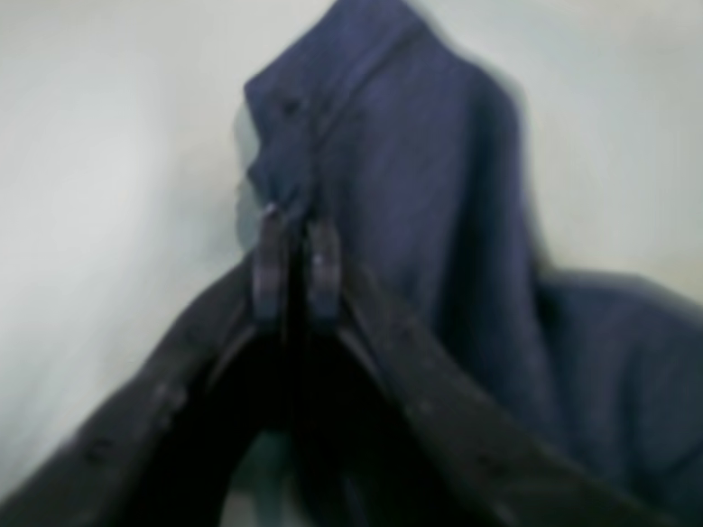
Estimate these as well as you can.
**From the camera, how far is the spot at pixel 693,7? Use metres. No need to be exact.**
0.17 metres.

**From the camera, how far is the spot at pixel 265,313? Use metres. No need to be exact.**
0.09 metres.

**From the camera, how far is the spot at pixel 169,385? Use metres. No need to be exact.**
0.07 metres.

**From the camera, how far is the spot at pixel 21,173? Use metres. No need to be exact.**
0.11 metres.

